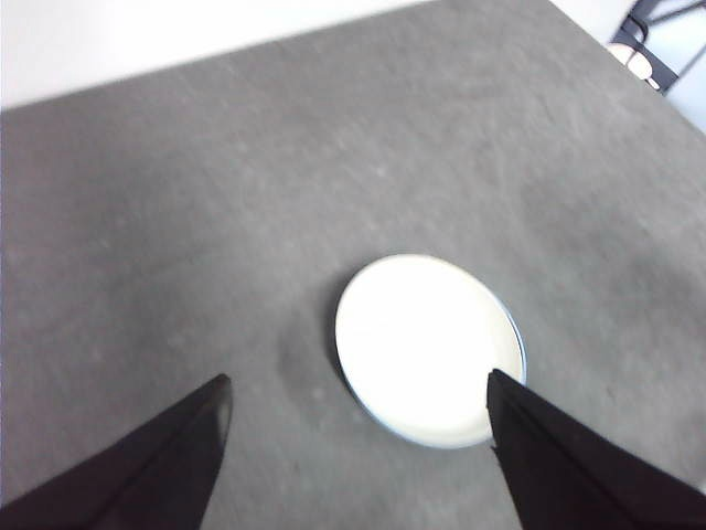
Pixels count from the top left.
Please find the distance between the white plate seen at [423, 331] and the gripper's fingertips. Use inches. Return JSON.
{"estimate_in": 16.9}
